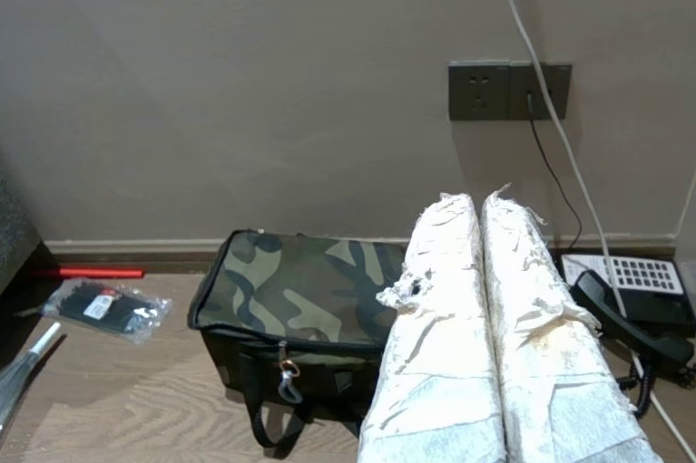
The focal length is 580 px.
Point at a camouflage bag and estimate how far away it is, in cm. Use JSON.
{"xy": [289, 316], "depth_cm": 79.9}
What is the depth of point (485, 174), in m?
0.953
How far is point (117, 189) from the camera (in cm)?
99.4
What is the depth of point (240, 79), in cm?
84.5
